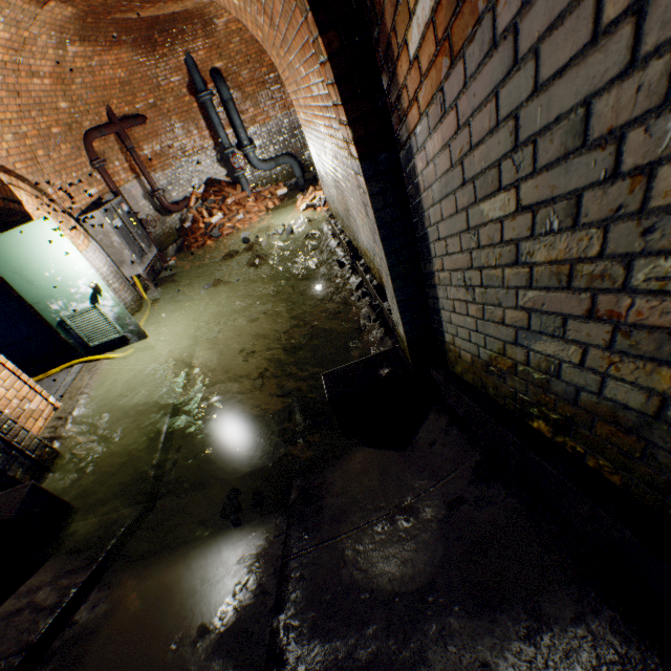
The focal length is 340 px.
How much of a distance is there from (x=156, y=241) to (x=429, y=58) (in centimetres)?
903

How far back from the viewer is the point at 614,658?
0.87 meters

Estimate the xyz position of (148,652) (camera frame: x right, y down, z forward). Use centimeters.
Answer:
(-104, 176, 186)

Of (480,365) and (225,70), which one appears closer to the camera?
(480,365)

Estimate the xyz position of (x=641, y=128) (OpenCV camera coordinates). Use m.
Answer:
(0.55, -0.37, 0.60)

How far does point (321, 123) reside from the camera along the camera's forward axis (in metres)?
3.81

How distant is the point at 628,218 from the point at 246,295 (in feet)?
19.9

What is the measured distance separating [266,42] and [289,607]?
6.35m

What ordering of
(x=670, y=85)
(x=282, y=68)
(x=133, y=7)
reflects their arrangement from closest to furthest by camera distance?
(x=670, y=85) < (x=282, y=68) < (x=133, y=7)

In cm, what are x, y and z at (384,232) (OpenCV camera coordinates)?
(29, -62, 201)

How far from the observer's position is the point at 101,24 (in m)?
6.01

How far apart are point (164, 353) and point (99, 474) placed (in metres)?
2.22

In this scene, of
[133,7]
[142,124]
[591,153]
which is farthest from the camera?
[142,124]

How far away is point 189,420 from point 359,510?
306 centimetres

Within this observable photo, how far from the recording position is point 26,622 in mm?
2287

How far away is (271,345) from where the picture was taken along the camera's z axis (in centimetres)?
515

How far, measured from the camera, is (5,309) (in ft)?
17.1

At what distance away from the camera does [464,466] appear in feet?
5.86

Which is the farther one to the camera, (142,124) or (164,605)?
(142,124)

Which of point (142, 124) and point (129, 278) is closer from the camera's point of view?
point (129, 278)

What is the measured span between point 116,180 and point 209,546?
27.3 ft

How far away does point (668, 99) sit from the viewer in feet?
1.79

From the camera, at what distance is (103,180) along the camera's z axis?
7312 mm
